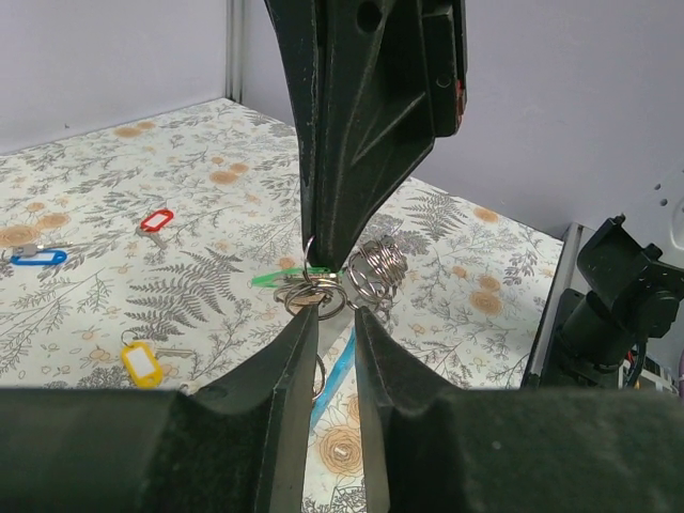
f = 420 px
Work out how far the surface at (335, 104) is from the surface at (102, 332). A rough figure will do.
About 34cm
Work out how far the surface at (146, 292) is from the surface at (410, 399). A rough figure will do.
About 40cm
Work out how far the surface at (421, 400) is from the surface at (97, 145). A rough figure will do.
About 70cm
What depth would a depth sensor at the camera report for the surface at (421, 400)? A rough figure will do.
About 7cm
Range to the surface at (75, 166)? A rough figure will do.
About 57cm
Let me know the depth of the surface at (146, 292). A rough figure will do.
About 41cm
Work out which of the surface at (410, 399) and the surface at (335, 104) is closer to the camera.
The surface at (410, 399)
